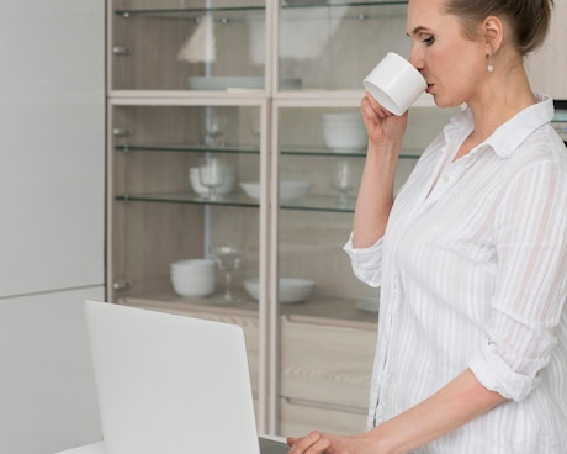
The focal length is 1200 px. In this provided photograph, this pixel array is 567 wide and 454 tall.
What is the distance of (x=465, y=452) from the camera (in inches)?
73.4

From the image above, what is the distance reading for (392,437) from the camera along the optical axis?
174cm

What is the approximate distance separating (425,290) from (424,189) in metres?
0.18

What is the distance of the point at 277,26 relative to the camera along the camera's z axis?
3.42 metres

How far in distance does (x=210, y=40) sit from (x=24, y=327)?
1038 millimetres

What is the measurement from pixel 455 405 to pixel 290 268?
177cm

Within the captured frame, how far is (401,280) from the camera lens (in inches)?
76.6

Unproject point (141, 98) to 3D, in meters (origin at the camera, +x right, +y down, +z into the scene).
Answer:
(-0.43, -0.39, 3.67)

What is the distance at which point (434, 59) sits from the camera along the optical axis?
191 cm

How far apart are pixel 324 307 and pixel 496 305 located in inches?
69.5

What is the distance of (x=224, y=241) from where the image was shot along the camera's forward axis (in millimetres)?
3760

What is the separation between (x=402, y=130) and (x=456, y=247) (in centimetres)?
35

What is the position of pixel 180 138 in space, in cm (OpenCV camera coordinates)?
(-32, -28, 376)

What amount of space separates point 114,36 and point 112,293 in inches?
31.3

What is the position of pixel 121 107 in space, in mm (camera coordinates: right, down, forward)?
(-505, -371, 3748)

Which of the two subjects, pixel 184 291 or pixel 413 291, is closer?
pixel 413 291

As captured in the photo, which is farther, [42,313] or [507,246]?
[42,313]

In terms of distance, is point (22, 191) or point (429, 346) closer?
point (429, 346)

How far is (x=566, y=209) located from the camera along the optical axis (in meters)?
1.75

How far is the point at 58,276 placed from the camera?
3.57 meters

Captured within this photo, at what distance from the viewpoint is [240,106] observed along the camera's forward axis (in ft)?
11.8
